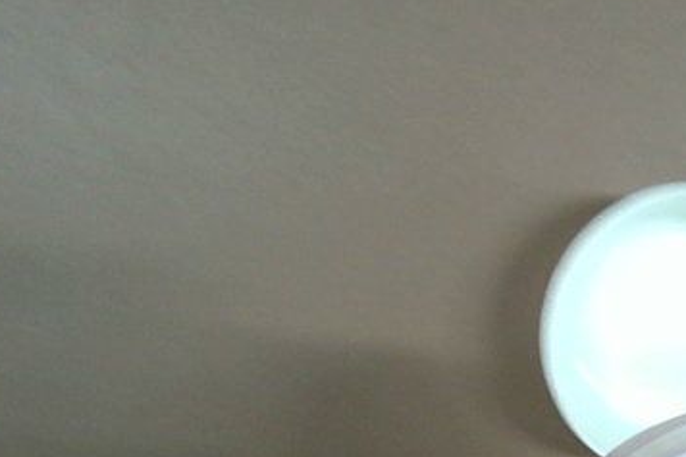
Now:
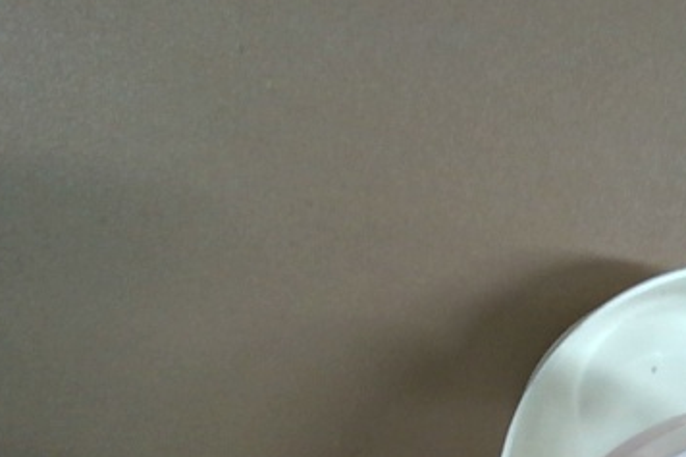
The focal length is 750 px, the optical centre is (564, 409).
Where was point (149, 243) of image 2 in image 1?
[328, 201]
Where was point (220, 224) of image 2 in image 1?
[371, 187]
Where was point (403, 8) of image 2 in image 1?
[482, 43]
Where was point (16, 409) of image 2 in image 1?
[248, 310]
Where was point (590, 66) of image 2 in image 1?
[603, 71]
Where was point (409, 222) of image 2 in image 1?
[489, 180]
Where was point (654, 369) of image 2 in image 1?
[655, 271]
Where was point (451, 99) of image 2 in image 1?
[514, 98]
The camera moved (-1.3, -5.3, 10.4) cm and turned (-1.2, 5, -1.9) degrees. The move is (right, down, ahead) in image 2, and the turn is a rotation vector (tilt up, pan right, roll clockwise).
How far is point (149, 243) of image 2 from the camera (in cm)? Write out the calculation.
In image 1: (328, 201)
Lens distortion: small
Without the rotation = (328, 201) rotated by (1.2, -5, 1.9) degrees = (260, 168)
Parallax in x = 260 - 149 = 111 px
Pixels from centre = 260 - 564 = -304 px
Depth = (focal length · move right - pixels from centre · move ahead) / parallax = (750 · (-1.3) - (-304) · 10.4) / 111 = (-975 - (-3161.6)) / 111 = 2186.6 / 111 = 19.7 cm
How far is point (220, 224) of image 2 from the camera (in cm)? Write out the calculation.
In image 1: (371, 187)
Lens distortion: small
Without the rotation = (371, 187) rotated by (1.2, -5, 1.9) degrees = (306, 156)
Parallax in x = 306 - 220 = 86 px
Pixels from centre = 306 - 564 = -258 px
Depth = (focal length · move right - pixels from centre · move ahead) / parallax = (750 · (-1.3) - (-258) · 10.4) / 86 = (-975 - (-2683.2)) / 86 = 1708.2 / 86 = 19.9 cm
